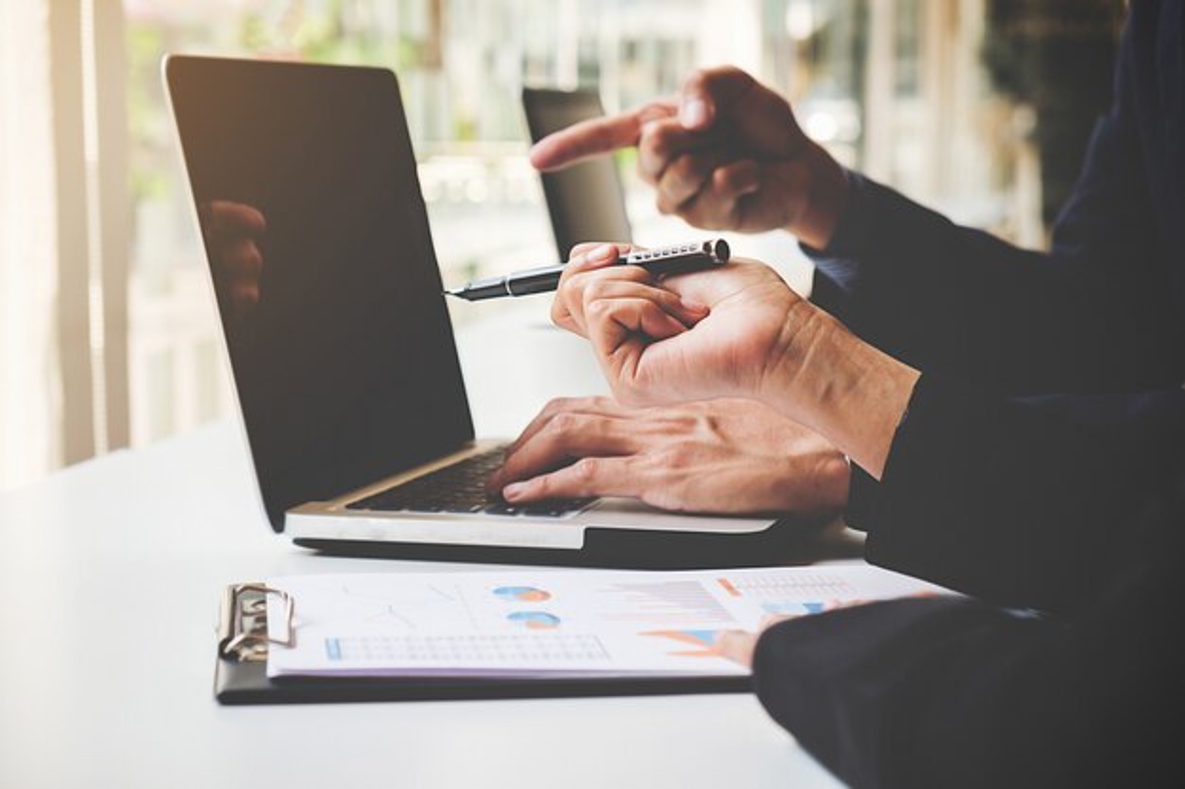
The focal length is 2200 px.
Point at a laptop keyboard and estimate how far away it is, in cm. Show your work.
Pixel: (462, 492)
Edges: (349, 504), (591, 500)
Apparent size = √((591 − 349)² + (504 − 500)²) = 242 px
Actual size ≈ 11.6 cm
Distance from the camera = focal length × actual size ÷ apparent size = 2200 × 11.6 ÷ 242 = 105.5 cm
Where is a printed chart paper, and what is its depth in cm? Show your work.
Pixel: (551, 617)
Edges: (273, 629), (937, 589)
Apparent size = √((937 − 273)² + (629 − 589)²) = 665 px
Actual size ≈ 26.3 cm
Distance from the camera = focal length × actual size ÷ apparent size = 2200 × 26.3 ÷ 665 = 87.0 cm
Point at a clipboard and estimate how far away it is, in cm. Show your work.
Pixel: (267, 689)
Edges: (218, 651), (748, 689)
Apparent size = √((748 − 218)² + (689 − 651)²) = 531 px
Actual size ≈ 19.7 cm
Distance from the camera = focal length × actual size ÷ apparent size = 2200 × 19.7 ÷ 531 = 81.6 cm
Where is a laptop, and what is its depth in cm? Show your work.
Pixel: (368, 339)
Edges: (169, 61), (532, 561)
Apparent size = √((532 − 169)² + (561 − 61)²) = 618 px
Actual size ≈ 29.8 cm
Distance from the camera = focal length × actual size ÷ apparent size = 2200 × 29.8 ÷ 618 = 106.1 cm
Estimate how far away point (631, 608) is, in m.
0.882
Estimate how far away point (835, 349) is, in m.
0.916
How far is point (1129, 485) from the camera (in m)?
0.857
